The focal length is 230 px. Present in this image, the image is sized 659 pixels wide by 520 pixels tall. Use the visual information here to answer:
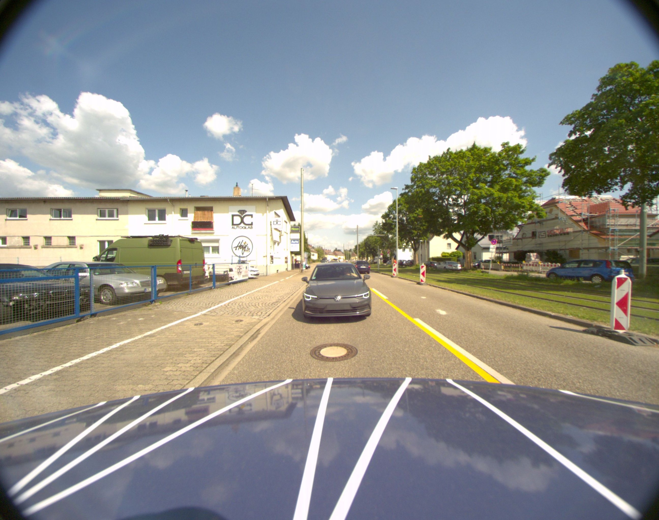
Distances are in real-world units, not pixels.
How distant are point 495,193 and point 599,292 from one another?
1325 cm

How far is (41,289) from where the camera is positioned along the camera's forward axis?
15.1 ft

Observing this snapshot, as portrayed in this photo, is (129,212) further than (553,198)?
No

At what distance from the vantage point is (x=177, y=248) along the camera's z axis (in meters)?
10.3

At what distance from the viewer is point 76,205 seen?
70.7 feet

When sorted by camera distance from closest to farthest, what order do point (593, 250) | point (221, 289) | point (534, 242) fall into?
point (221, 289), point (593, 250), point (534, 242)

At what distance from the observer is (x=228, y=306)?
8.13m

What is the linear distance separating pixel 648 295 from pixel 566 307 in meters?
6.01

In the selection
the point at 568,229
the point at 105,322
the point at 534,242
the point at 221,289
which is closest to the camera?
the point at 105,322

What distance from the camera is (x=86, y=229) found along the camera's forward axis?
2159cm

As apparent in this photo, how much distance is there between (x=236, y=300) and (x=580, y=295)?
1472 centimetres

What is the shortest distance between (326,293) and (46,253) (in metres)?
31.0

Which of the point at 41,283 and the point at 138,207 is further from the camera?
the point at 138,207

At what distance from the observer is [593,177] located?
474 inches

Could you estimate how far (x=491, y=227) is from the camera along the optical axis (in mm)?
30519

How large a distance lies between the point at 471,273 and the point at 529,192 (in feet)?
30.9

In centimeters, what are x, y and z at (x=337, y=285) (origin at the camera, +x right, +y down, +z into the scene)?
(17, 62, 629)

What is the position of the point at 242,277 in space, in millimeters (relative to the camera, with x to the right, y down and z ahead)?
(-5762, 1002, 15048)

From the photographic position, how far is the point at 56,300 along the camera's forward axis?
224 inches

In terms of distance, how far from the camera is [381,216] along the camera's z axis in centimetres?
4598

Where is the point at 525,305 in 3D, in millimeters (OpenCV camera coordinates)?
(6632, 1462, 7887)

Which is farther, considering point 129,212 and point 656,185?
point 129,212

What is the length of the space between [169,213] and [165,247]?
14.2 meters
